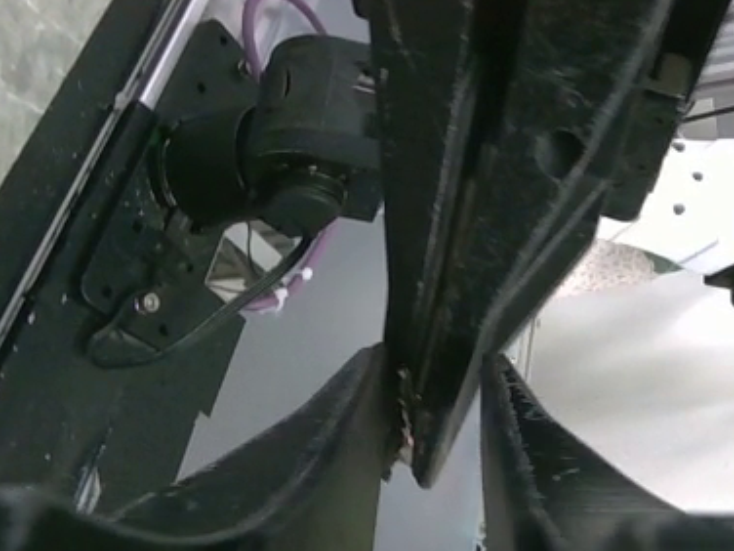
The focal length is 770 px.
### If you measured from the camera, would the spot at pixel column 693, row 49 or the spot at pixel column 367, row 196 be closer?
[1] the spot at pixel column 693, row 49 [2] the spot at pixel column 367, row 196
1

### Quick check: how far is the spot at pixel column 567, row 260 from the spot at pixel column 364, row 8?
3 inches

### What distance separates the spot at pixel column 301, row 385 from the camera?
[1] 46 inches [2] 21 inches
2

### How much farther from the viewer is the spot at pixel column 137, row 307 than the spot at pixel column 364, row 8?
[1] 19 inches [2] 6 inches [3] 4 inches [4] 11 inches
4

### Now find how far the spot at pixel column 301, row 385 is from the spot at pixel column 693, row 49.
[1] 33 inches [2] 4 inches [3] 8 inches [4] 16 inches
4

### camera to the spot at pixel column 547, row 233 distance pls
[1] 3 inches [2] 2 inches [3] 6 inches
3

